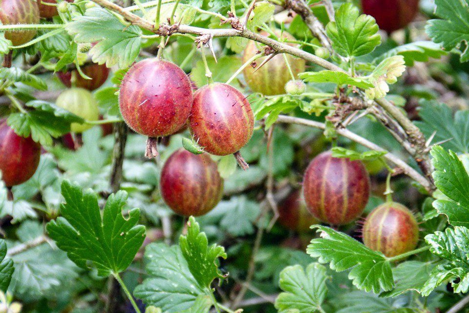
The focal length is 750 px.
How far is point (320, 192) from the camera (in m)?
0.262
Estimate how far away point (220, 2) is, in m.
0.234
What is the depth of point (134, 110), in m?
0.202
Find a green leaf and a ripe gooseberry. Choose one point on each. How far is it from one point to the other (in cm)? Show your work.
Green leaf: pixel (96, 230), depth ≈ 22.9 cm
Ripe gooseberry: pixel (155, 100), depth ≈ 20.0 cm
Offset across the image ≈ 4.3 cm
Depth offset = 22.9 − 20.0 = 2.9 cm
Distance = √(offset across the image² + depth offset²) = √(4.3² + 2.9²) = 5.2 cm
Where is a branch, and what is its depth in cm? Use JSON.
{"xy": [363, 143], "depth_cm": 25.3}
